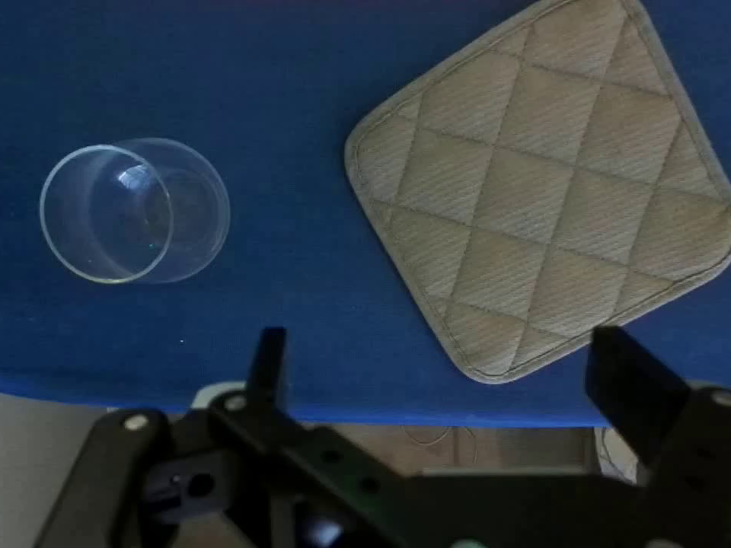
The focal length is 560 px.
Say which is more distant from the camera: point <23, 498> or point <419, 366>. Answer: Point <23, 498> sits farther back.
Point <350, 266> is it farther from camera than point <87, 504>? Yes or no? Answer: Yes
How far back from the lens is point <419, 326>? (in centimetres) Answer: I'd say 39.8 centimetres.
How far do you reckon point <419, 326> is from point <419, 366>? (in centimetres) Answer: Best guess: 2.9 centimetres.
